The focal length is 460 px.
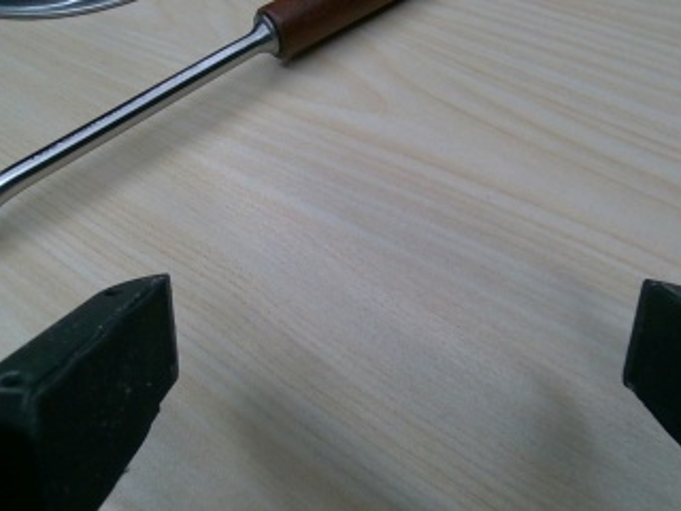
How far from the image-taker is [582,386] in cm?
10.8

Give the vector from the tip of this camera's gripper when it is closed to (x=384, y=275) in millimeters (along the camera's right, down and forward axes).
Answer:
(0, -1, 13)

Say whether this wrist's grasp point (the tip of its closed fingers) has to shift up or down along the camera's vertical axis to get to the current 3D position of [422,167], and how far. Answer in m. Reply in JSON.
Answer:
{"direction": "up", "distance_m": 0.034}

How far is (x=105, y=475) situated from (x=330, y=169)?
103 millimetres

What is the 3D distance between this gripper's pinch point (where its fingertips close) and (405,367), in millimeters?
21

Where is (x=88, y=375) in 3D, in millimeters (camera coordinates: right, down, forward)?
(-33, 16, 61)

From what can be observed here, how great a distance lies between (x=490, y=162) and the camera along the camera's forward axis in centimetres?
14.4

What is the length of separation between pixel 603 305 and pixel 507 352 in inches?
1.16

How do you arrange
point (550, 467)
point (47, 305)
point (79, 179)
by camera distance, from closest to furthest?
point (550, 467) → point (47, 305) → point (79, 179)

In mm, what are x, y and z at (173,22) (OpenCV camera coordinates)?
(-66, -93, 185)

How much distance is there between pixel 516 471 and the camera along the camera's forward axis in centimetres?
9.9

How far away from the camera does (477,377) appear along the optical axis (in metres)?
0.110

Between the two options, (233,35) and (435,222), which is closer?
(435,222)

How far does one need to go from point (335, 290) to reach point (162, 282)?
52 mm

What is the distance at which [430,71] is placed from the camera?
0.166 meters

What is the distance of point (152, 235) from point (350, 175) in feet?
0.201

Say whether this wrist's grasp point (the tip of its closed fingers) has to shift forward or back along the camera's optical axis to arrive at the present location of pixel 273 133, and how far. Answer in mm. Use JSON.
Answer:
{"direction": "forward", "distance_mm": 42}

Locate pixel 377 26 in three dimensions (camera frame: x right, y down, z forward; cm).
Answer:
(1.5, -9.0, 18.0)

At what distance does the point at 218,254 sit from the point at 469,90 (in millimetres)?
103

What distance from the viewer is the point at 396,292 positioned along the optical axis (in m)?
0.123

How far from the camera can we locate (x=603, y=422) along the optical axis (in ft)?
0.339

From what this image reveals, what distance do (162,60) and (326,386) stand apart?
0.137 m

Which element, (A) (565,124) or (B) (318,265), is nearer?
(B) (318,265)

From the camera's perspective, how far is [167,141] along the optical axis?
153 millimetres

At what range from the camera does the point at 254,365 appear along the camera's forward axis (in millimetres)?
115

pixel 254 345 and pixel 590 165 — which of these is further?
pixel 590 165

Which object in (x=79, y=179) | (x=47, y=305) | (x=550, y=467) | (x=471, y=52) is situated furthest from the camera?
(x=471, y=52)
